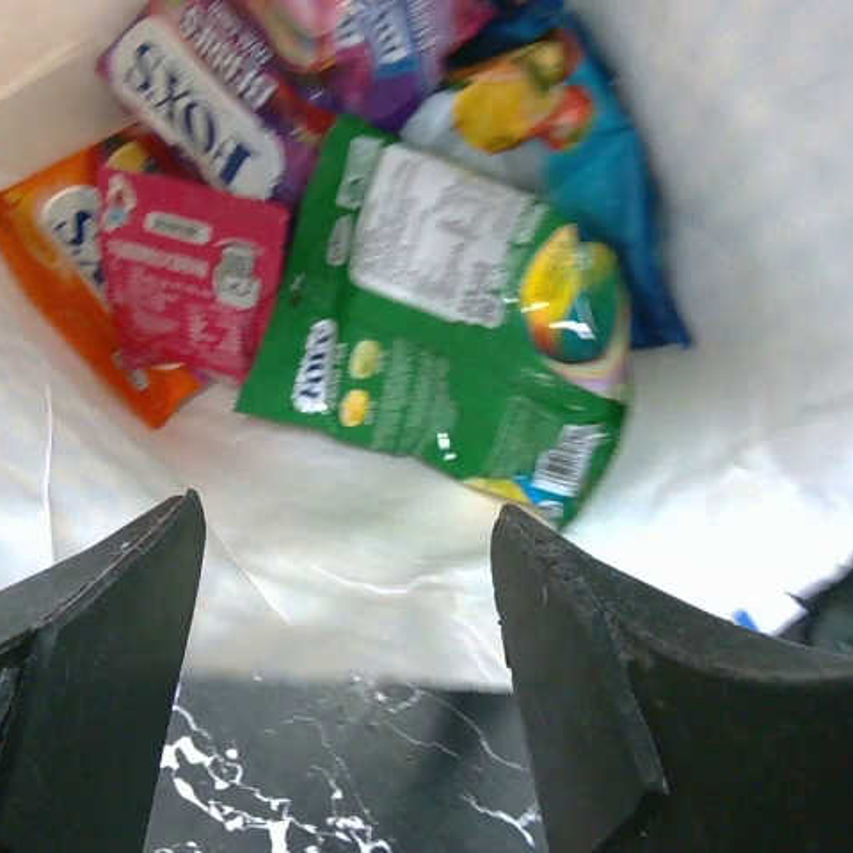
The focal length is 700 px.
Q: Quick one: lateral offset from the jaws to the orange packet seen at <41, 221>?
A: Should be 15.1 centimetres to the left.
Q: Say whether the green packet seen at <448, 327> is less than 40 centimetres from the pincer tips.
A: yes
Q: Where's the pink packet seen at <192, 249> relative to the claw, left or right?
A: Should be left.
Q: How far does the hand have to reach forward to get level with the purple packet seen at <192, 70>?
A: That'd be 21.5 centimetres.
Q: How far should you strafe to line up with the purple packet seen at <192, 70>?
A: For the purple packet seen at <192, 70>: 6.5 centimetres to the left.
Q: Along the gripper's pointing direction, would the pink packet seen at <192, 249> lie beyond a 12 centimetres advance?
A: yes
